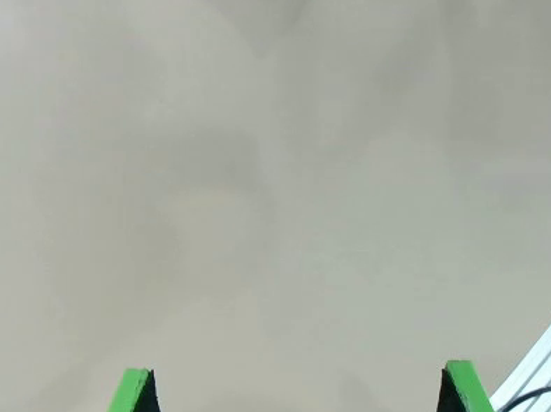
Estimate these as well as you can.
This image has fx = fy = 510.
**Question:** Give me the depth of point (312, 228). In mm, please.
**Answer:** Somewhere near 314mm.

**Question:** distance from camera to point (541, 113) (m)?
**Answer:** It's roughly 0.325m from the lens.

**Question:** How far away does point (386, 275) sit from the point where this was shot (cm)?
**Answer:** The depth is 32.2cm.

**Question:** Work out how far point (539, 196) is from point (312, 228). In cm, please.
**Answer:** Straight line: 16.8cm.

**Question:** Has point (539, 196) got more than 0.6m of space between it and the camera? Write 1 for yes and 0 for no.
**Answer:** 0

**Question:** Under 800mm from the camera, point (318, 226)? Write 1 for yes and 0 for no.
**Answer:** 1

